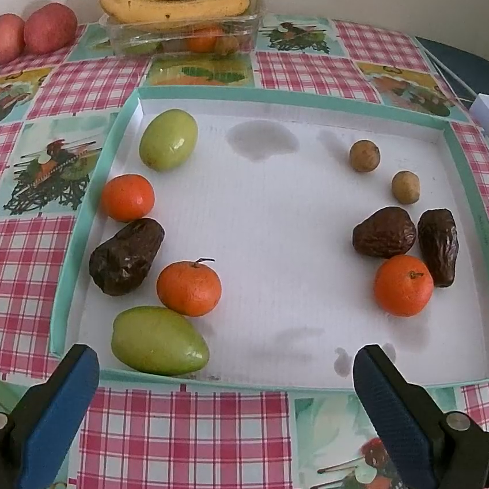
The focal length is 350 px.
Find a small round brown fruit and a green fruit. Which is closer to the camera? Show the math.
Small round brown fruit: at (364, 152), depth ~ 25.6 cm
Green fruit: at (153, 339), depth ~ 18.0 cm
Depths: 18.0 < 25.6
Closer to the camera: green fruit
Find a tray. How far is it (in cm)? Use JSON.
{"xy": [268, 198], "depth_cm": 26.0}
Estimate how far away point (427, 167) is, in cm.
27.9
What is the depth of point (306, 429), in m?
0.185
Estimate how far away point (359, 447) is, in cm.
17.7
